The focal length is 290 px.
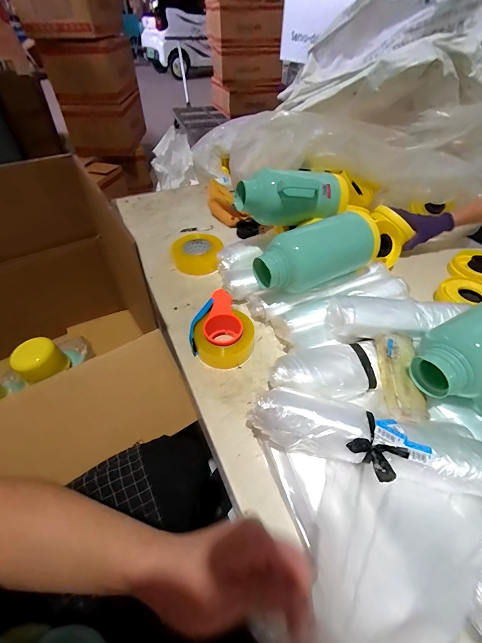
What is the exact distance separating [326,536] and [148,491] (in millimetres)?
231

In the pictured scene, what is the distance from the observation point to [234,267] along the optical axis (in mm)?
728

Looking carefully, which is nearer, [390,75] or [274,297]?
[274,297]

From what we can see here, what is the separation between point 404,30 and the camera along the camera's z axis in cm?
84.2

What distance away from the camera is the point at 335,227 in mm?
589

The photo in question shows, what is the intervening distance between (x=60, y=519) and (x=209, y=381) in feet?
1.017

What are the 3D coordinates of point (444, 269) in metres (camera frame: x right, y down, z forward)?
(0.570, -0.147, 0.814)

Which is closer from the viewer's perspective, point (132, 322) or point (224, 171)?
point (132, 322)

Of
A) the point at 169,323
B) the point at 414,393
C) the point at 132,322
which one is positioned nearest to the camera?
the point at 414,393

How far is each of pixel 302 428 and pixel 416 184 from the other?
2.798 ft

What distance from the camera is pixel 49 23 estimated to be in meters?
1.338

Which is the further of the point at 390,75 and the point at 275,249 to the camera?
the point at 390,75

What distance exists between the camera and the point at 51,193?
0.661m

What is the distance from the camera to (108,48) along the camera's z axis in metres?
1.453

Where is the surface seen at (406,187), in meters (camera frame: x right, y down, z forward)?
(0.512, -0.415, 0.897)

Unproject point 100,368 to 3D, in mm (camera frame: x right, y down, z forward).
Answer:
(-270, 90, 556)

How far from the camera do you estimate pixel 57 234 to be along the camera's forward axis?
2.453 ft

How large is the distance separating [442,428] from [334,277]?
1.122 ft

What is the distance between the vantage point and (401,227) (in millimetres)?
814

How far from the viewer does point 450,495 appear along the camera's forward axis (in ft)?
1.298

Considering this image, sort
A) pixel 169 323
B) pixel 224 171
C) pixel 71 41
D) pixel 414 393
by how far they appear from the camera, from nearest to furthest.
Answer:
1. pixel 414 393
2. pixel 169 323
3. pixel 224 171
4. pixel 71 41

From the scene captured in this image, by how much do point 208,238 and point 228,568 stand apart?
72.8cm

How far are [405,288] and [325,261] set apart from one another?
224mm
